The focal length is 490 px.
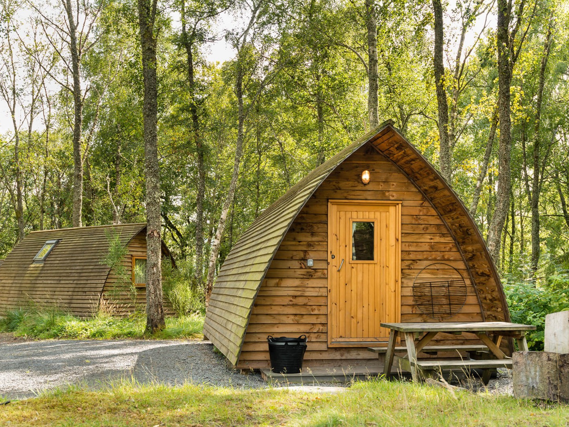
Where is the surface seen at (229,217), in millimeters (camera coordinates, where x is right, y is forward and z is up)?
(-3098, 27421, -246)

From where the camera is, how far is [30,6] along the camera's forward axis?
21017 millimetres

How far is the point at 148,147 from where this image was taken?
11049mm

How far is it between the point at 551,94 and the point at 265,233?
2090cm

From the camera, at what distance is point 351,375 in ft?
22.0

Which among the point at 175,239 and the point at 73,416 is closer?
the point at 73,416

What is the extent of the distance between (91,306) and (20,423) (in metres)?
10.1

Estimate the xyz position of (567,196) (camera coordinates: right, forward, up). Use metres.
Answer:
(17.65, 29.97, 1.05)

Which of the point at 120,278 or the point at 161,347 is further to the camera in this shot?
the point at 120,278

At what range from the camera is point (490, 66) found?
22.1 meters

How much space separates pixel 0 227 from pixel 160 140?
21745 mm

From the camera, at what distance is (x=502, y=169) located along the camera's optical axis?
1039 cm

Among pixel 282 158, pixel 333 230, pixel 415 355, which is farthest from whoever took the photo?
pixel 282 158

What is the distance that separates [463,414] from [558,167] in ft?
73.7

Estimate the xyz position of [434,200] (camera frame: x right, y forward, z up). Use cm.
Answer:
(232, 750, 21)

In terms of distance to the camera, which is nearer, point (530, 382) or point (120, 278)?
point (530, 382)

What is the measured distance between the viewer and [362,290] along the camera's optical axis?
288 inches

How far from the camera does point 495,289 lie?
7087 millimetres

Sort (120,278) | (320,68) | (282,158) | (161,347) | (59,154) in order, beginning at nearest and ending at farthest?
1. (161,347)
2. (120,278)
3. (320,68)
4. (282,158)
5. (59,154)

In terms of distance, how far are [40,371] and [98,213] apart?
1931 cm

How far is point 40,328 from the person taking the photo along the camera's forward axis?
40.6 feet

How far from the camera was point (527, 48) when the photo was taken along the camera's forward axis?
17660mm

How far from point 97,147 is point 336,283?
22316mm
